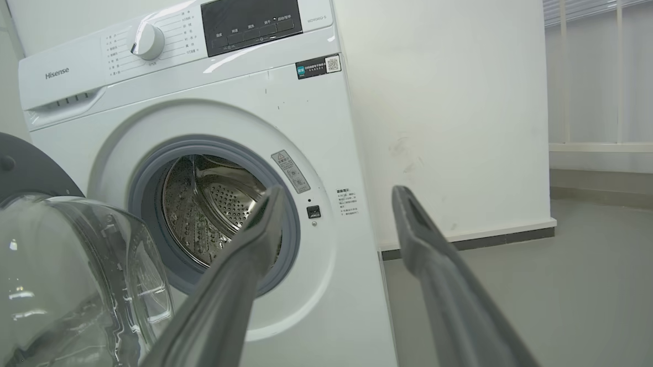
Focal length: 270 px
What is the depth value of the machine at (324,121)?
Roughly 42.4 centimetres.
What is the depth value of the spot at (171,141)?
Roughly 48.8 centimetres.
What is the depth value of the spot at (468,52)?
Roughly 89.8 centimetres.
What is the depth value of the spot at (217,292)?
Roughly 6.8 centimetres.
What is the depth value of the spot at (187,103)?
Roughly 45.4 centimetres.
